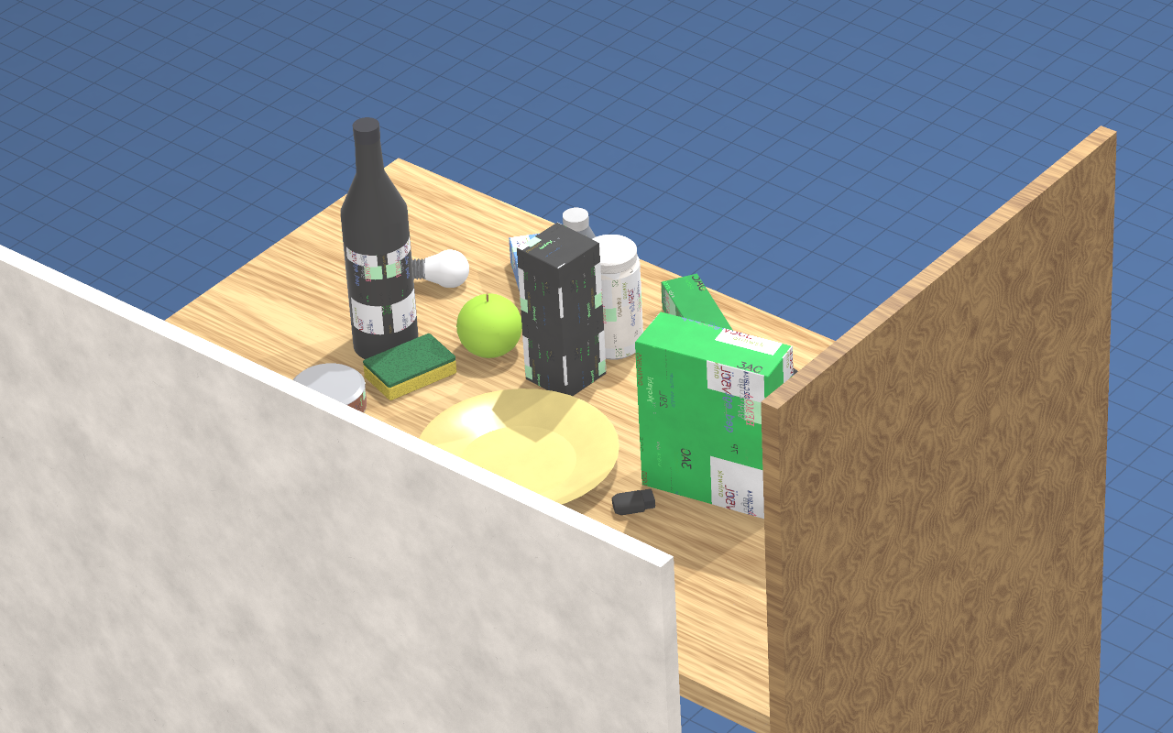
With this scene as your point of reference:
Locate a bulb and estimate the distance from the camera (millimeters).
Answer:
[443,268], 4994 millimeters

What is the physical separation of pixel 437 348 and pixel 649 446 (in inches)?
13.47

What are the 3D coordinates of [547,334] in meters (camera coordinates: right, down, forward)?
(-0.044, -0.035, 4.798)

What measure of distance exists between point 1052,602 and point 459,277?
80.0 centimetres

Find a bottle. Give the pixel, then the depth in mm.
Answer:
(377, 251), 4816 mm

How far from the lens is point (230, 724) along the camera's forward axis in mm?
4684

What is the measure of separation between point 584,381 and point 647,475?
198 millimetres

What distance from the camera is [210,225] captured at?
20.536 ft

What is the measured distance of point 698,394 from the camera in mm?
4585

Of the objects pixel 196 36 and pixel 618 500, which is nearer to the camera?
pixel 618 500

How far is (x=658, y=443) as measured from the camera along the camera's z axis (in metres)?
4.654

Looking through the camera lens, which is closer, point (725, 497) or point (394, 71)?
point (725, 497)

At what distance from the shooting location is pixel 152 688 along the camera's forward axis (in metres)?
4.752

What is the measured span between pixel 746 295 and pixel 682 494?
1.401m

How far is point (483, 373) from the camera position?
4.883 meters

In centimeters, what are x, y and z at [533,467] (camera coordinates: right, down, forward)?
(-5.8, 11.2, 472.9)

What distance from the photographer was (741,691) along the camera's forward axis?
4.414 m

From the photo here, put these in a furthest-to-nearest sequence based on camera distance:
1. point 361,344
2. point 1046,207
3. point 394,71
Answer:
point 394,71 > point 361,344 > point 1046,207

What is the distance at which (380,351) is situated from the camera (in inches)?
192.86
